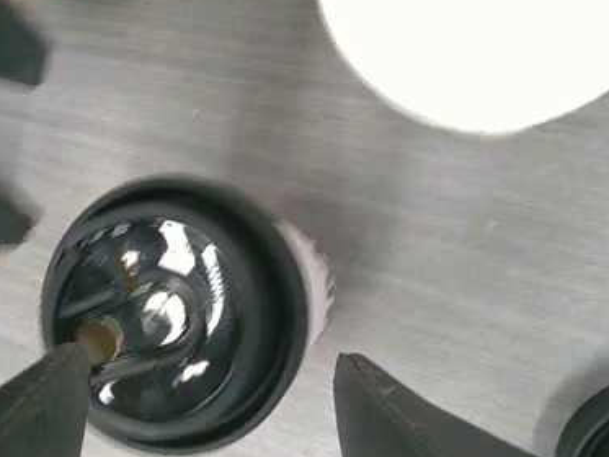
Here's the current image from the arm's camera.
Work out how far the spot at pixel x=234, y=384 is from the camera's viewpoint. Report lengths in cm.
17.8 centimeters.
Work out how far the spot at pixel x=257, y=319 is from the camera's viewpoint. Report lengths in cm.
17.7 centimeters.
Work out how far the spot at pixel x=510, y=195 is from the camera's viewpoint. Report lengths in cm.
27.9 centimeters.
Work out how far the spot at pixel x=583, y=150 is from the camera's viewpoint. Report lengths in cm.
27.2 centimeters.
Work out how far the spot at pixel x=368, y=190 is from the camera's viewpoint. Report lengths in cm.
29.4 centimeters.
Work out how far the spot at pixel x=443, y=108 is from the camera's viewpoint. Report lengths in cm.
16.2 centimeters.
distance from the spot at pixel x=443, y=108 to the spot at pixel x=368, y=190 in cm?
13.2 centimeters.
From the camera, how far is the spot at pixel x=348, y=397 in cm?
13.5 centimeters.
